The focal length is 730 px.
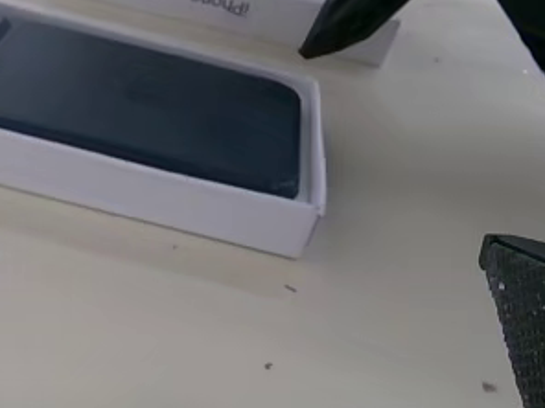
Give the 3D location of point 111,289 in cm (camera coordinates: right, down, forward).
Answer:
(-4.8, 2.5, 21.1)

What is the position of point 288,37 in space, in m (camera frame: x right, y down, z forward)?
(0.008, -0.089, 0.389)

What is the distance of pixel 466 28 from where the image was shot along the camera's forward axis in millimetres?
501

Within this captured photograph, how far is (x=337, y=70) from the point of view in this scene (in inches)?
15.60

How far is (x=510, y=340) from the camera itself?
0.102m

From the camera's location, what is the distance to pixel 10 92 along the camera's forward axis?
0.758 ft

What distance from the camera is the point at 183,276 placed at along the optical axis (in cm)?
22.6

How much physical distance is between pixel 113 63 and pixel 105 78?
0.013m

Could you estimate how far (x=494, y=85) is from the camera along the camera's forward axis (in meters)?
0.435

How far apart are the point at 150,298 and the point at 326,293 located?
2.42 inches

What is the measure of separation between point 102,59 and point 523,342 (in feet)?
0.680

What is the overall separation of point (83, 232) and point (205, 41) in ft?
0.589

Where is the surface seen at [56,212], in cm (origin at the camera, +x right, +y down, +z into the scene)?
(-7.0, 0.3, 23.0)

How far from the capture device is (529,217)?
0.326 m

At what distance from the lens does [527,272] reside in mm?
97

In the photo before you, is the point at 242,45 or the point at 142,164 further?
the point at 242,45

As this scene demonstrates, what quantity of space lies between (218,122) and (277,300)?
67 millimetres

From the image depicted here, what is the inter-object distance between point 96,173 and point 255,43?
18.9 cm

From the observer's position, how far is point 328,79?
0.385 meters

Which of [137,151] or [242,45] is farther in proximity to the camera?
[242,45]
